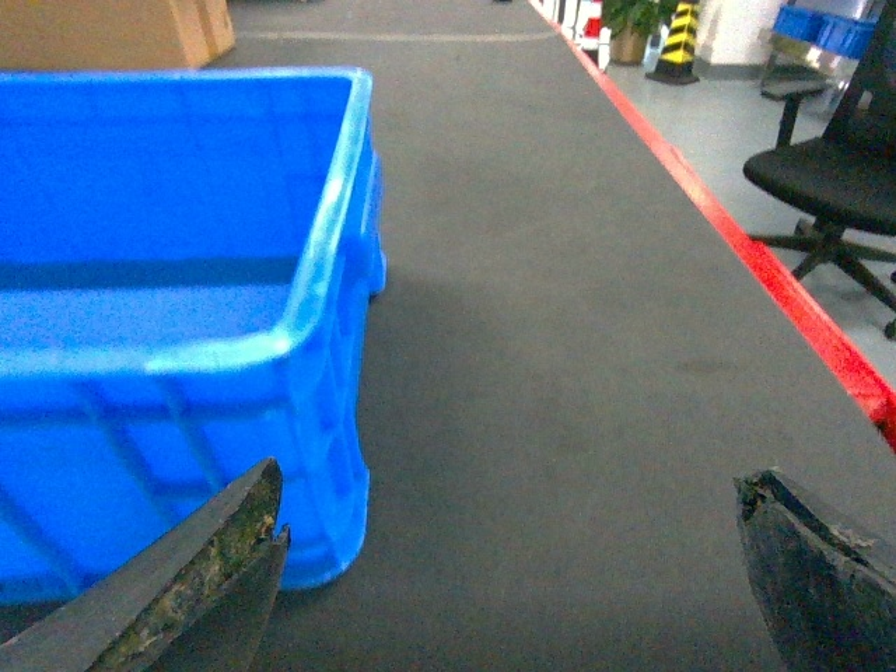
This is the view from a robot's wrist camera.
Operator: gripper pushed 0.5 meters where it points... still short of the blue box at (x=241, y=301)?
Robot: no
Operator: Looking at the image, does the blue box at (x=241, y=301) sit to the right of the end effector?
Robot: no
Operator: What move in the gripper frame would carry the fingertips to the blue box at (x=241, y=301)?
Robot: left by 0.195 meters / down by 0.130 meters / forward by 0.343 meters
